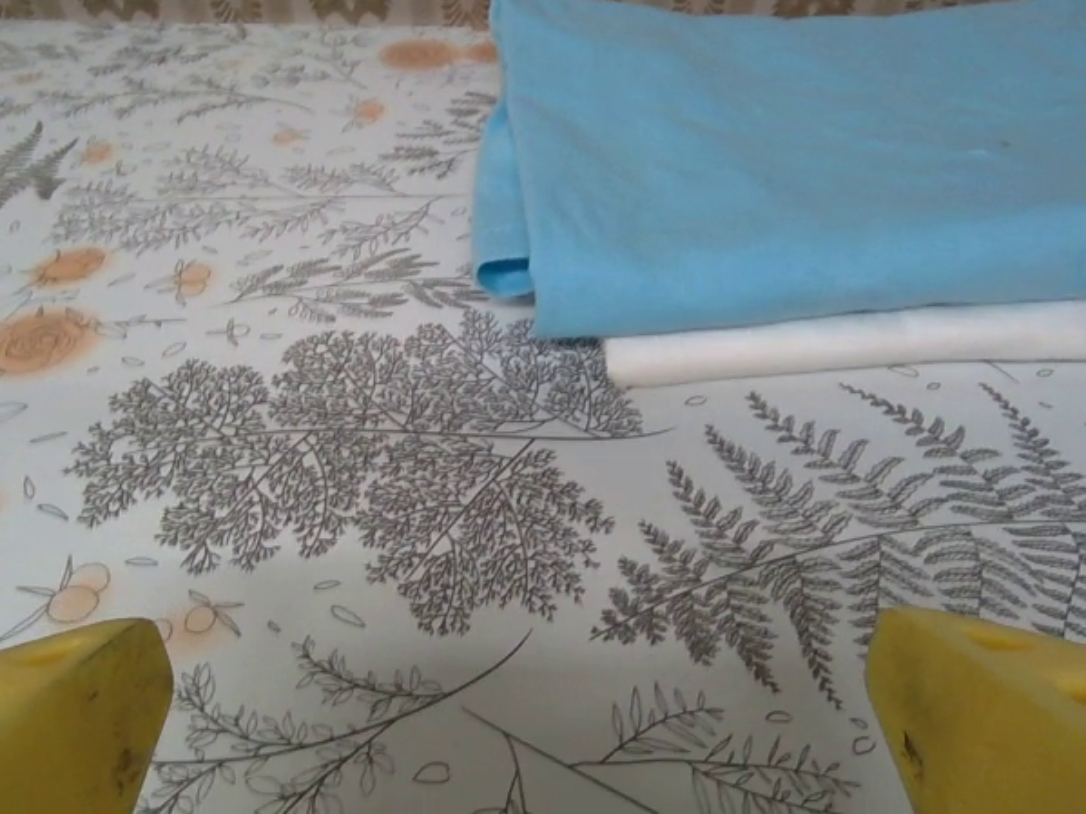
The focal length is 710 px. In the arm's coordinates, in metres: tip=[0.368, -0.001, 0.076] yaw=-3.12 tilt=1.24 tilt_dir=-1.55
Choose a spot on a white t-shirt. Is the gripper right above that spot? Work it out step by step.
White t-shirt: pixel (853, 343)
Spot straight below the gripper: (516, 788)
Gap right in the image ≈ 0.099 m
Gap up in the image ≈ 0.110 m
Image right, in the arm's axes = (cos(yaw), sin(yaw)) = (cos(-3.12), sin(-3.12)) = (-1.000, -0.022)
Image up, in the arm's axes = (-sin(yaw), cos(yaw)) = (0.022, -1.000)
Move = gap right × image right + gap up × image up = 0.099 × (-1.000, -0.022) + 0.110 × (0.022, -1.000) = (-0.097, -0.112) m
Goal = tip + move = (0.368, -0.001) + (-0.097, -0.112) = (0.271, -0.113) m
Distance to move = √((-0.097)² + (-0.112)²) = 0.148 m
Lined up (within 0.02 m)? 0.148 ≥ 0.02, so no
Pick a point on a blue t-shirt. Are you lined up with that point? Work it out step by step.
Blue t-shirt: pixel (778, 144)
Spot straight below the gripper: (516, 788)
Gap right in the image ≈ 0.090 m
Gap up in the image ≈ 0.178 m
Image right, in the arm's axes = (cos(yaw), sin(yaw)) = (cos(-3.12), sin(-3.12)) = (-1.000, -0.022)
Image up, in the arm's axes = (-sin(yaw), cos(yaw)) = (0.022, -1.000)
Move = gap right × image right + gap up × image up = 0.090 × (-1.000, -0.022) + 0.178 × (0.022, -1.000) = (-0.086, -0.180) m
Goal = tip + move = (0.368, -0.001) + (-0.086, -0.180) = (0.282, -0.181) m
Distance to move = √((-0.086)² + (-0.180)²) = 0.199 m
Lined up (within 0.02 m)? 0.199 ≥ 0.02, so no
